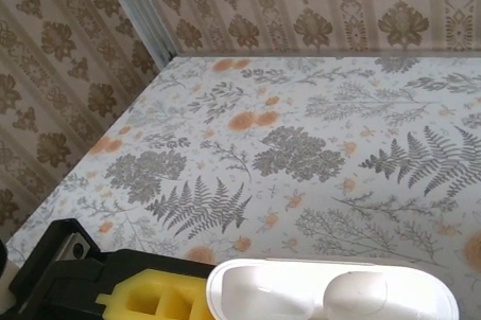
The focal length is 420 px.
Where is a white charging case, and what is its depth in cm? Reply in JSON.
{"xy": [393, 305], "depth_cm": 9.8}
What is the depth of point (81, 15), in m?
0.76
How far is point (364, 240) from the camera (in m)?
0.41
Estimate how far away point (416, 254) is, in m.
0.38
